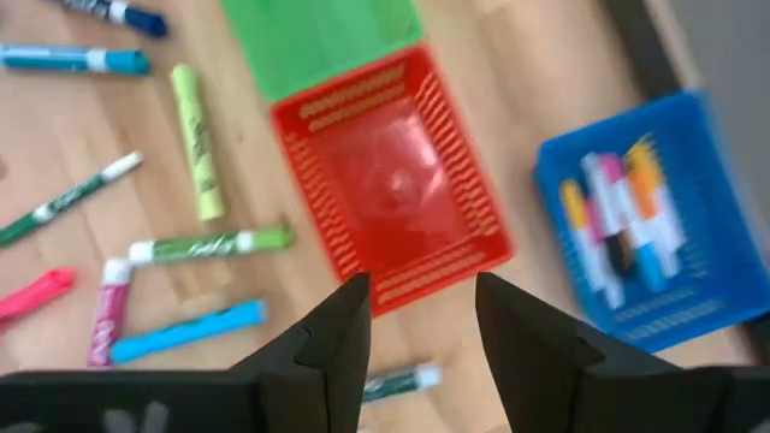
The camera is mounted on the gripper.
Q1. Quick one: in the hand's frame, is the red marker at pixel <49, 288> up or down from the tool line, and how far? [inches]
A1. Down by 3.8 in

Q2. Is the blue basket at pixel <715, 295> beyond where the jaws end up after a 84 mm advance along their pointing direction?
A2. Yes

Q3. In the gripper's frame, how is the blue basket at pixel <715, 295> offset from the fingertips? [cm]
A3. Right by 22.0 cm / down by 9.0 cm / forward by 13.9 cm

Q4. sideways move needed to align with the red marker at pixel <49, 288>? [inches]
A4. Left by 10.5 in

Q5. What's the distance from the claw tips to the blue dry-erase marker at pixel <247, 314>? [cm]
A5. 22.0 cm

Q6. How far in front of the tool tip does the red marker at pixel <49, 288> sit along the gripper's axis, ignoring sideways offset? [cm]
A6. 16.0 cm

